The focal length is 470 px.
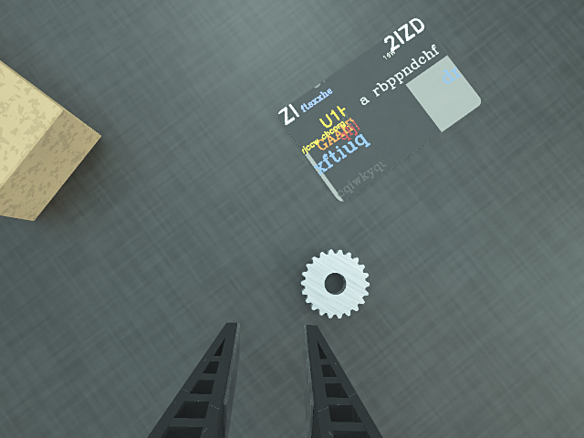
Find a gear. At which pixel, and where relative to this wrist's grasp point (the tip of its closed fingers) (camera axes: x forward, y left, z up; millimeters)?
[348, 290], offset (67, -31, 6)

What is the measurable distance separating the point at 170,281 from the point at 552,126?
0.652ft

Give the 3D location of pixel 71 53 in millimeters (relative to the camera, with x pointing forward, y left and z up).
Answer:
(234, 109, 82)

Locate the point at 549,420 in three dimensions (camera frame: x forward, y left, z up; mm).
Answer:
(218, -118, -92)

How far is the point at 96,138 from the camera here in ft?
0.742

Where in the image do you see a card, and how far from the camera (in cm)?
[379, 109], 23.1 cm

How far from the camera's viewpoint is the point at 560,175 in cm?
22.9

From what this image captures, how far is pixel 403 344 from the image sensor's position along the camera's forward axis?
22.1cm

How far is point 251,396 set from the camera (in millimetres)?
219

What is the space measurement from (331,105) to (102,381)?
0.555 ft

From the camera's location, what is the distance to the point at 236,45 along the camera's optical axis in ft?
0.770

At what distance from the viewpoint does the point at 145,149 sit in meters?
0.229

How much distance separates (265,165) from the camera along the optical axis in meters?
0.229

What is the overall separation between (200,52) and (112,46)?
0.044m

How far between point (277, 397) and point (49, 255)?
12.6 centimetres

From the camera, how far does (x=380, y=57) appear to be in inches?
9.19
